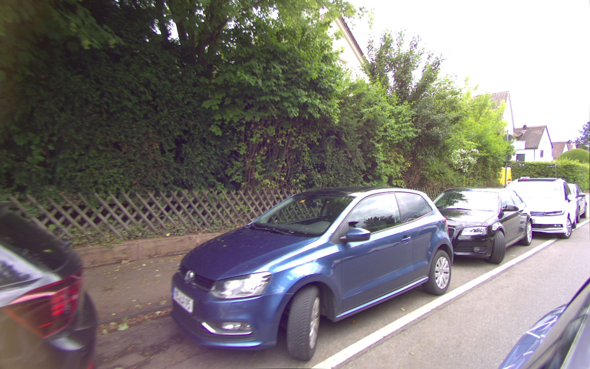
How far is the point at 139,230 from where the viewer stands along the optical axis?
17.0 feet

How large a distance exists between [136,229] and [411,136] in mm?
8279

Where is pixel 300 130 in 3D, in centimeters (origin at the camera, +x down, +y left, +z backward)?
(-113, -22, -719)

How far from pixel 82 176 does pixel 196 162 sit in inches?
71.4

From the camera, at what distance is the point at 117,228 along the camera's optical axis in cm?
503

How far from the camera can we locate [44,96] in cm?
426

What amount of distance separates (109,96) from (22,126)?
120cm

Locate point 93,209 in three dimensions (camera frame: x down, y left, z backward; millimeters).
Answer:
(460, 3314, -5111)

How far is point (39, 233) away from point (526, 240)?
9838mm

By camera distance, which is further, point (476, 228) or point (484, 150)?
point (484, 150)

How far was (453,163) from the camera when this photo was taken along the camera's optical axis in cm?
1401

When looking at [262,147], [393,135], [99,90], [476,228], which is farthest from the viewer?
[393,135]

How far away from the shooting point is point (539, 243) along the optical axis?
7.53m

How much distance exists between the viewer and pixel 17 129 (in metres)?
4.19

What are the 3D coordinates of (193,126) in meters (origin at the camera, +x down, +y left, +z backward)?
(-0.98, 1.82, -5.70)

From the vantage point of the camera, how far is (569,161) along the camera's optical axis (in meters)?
30.3

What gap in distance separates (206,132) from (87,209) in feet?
7.64

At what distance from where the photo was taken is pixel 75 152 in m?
4.55

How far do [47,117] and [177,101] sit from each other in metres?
2.08

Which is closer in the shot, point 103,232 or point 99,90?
point 99,90

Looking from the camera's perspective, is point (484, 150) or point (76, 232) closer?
point (76, 232)

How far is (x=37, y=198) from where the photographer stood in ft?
14.2

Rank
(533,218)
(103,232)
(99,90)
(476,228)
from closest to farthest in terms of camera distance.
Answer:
(99,90)
(103,232)
(476,228)
(533,218)
